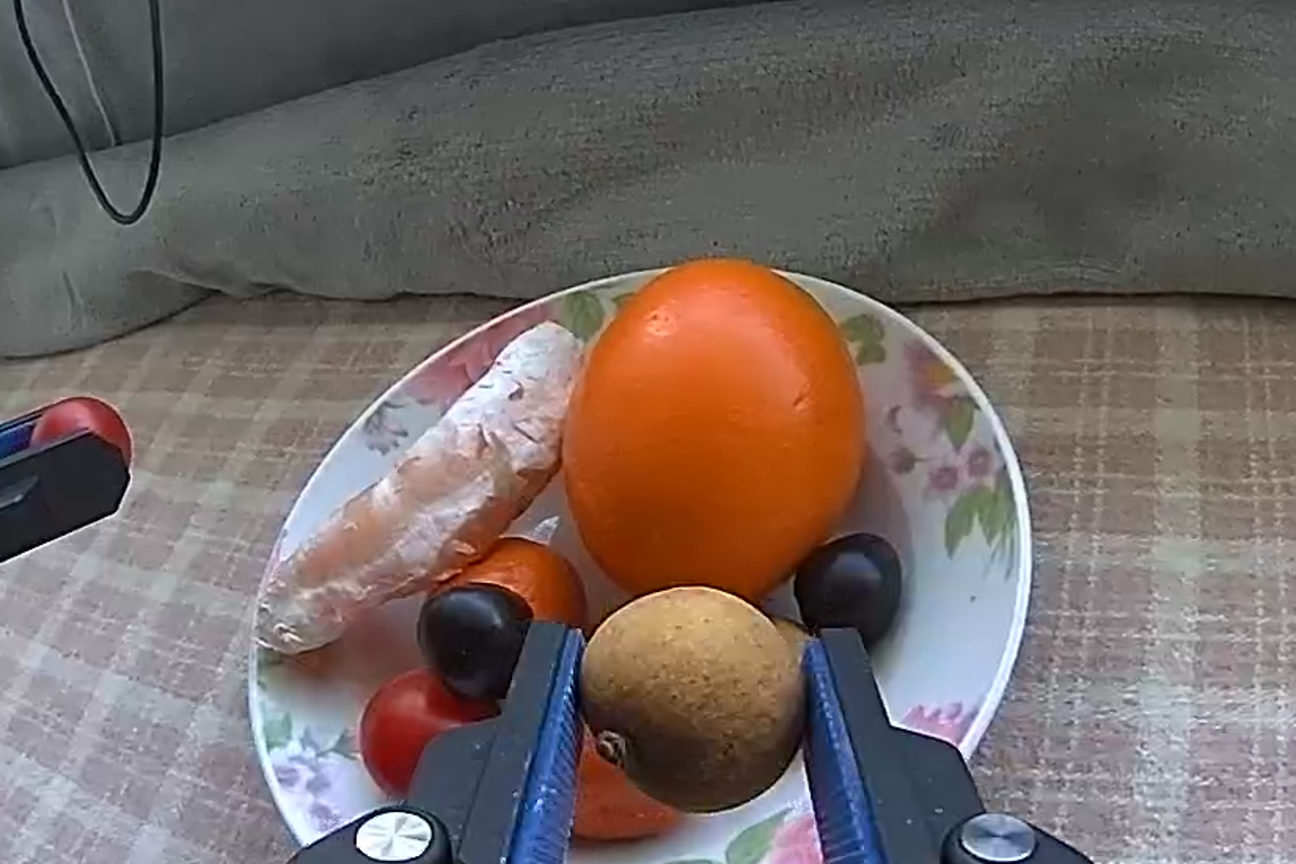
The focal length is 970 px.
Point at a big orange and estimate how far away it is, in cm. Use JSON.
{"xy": [715, 442], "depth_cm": 18.3}
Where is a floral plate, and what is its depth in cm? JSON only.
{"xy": [941, 484], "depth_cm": 20.2}
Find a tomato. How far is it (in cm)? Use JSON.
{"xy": [409, 710], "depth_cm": 18.0}
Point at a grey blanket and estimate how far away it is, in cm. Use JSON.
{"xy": [1010, 137], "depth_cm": 24.2}
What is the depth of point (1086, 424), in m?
0.232
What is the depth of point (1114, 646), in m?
0.192
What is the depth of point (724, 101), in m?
0.272
